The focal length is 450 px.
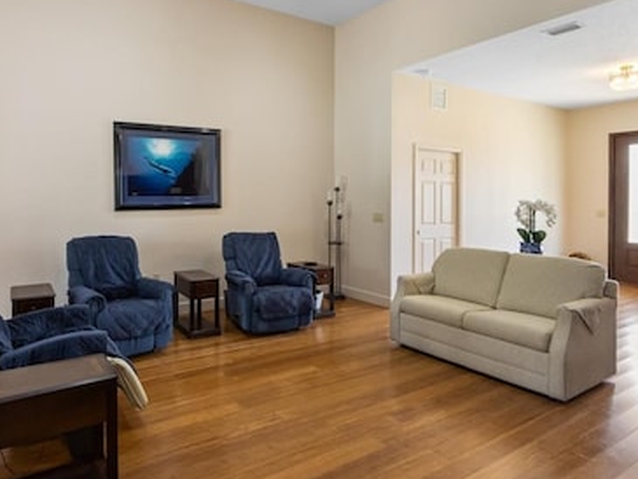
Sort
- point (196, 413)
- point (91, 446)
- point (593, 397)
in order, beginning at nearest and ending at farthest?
point (91, 446), point (196, 413), point (593, 397)

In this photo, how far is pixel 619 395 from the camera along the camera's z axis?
3631 mm

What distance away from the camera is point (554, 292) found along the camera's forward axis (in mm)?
3879

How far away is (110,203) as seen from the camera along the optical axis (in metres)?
4.50

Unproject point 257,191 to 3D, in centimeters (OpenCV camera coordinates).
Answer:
(-81, -63, 564)

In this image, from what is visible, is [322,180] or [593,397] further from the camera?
[322,180]

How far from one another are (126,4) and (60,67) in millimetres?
1018

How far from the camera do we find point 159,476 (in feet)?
7.47

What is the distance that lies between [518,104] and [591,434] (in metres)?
5.90

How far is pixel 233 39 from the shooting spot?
5.23 meters

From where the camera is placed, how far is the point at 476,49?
489 cm

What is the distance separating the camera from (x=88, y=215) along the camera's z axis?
4365 millimetres

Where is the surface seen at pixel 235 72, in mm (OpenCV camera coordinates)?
(-1054, -2064, 5292)

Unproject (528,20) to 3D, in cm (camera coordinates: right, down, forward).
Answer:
(185, -201, 425)

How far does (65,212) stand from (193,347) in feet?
6.13

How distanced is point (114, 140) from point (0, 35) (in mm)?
1409

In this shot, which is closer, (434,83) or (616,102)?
(434,83)

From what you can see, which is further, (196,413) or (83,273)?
(83,273)

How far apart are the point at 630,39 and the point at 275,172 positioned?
3937 millimetres

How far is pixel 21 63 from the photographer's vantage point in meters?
3.83

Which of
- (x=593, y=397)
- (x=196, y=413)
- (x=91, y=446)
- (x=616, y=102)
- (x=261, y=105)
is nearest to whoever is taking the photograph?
(x=91, y=446)

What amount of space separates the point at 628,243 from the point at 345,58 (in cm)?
561

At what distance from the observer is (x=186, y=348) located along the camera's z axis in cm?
407
